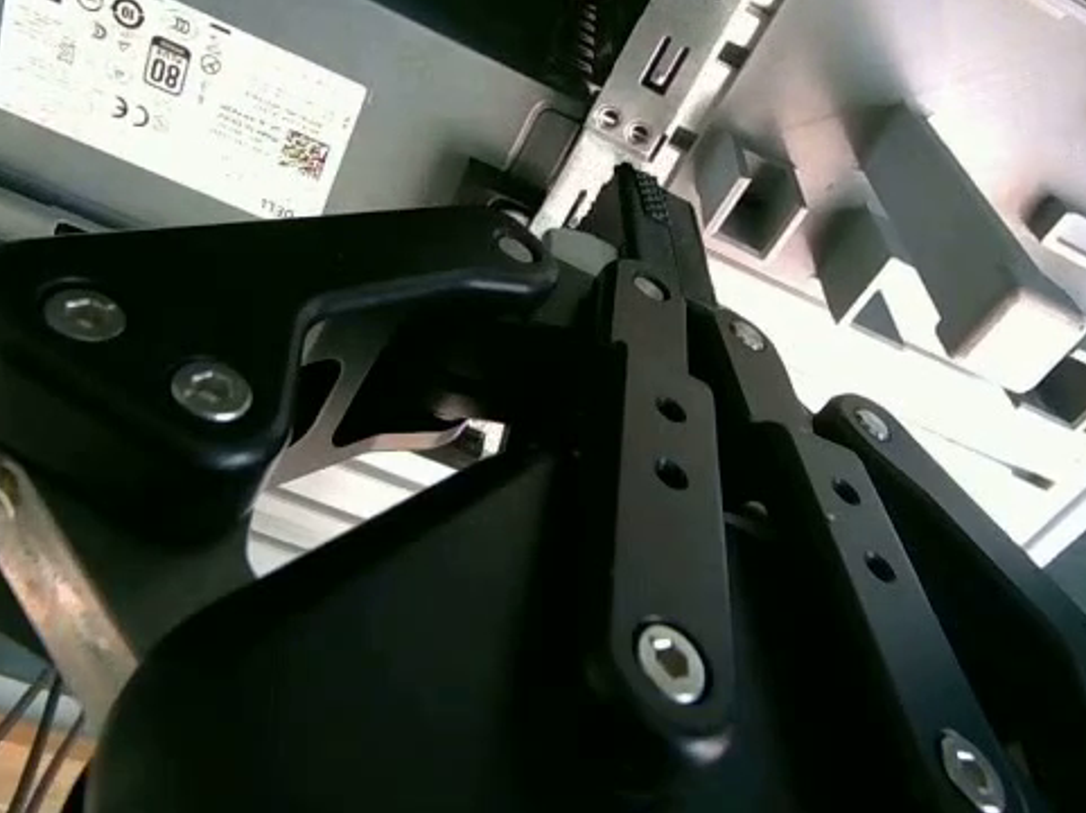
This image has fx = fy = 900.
### From end to end, how long is the white sticker at pixel (114, 64)?
A) 5.8 inches
B) 10.9 inches
C) 3.0 inches
D) 20.7 inches
C) 3.0 inches

### What depth does the camera see the white sticker at pixel (114, 64) at?
A) 15.5 inches
B) 7.7 inches
B) 7.7 inches

